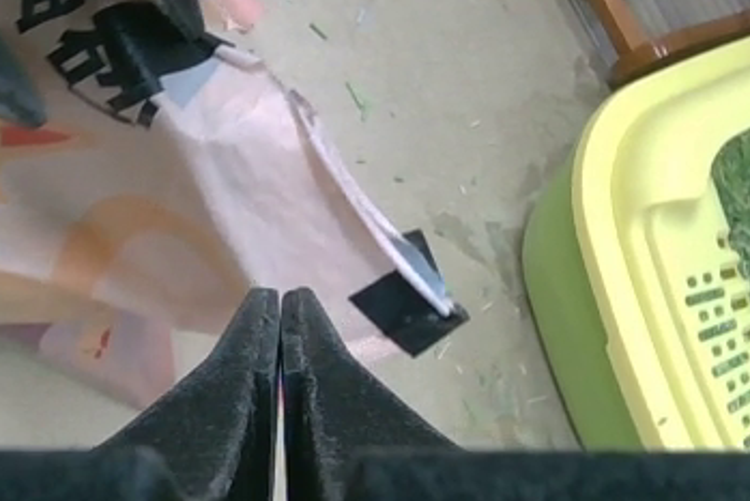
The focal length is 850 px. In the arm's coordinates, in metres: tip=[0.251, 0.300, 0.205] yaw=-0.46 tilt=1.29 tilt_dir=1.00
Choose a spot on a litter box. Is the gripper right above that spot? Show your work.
Litter box: pixel (656, 323)
Spot straight below the gripper: (116, 434)
Error right in the image ~ 0.175 m
Error up in the image ~ 0.033 m
Image right, in the arm's axes = (cos(yaw), sin(yaw)) = (cos(-0.46), sin(-0.46)) = (0.896, -0.444)
Image up, in the arm's axes = (-sin(yaw), cos(yaw)) = (0.444, 0.896)
Move = error right * image right + error up * image up = 0.175 * (0.896, -0.444) + 0.033 * (0.444, 0.896) = (0.171, -0.048) m
New position = tip + move = (0.251, 0.300) + (0.171, -0.048) = (0.422, 0.252) m
Length of the move = sqrt(0.171**2 + (-0.048)**2) = 0.178 m
Lined up (within 0.02 m)? 0.178 >= 0.02, so no
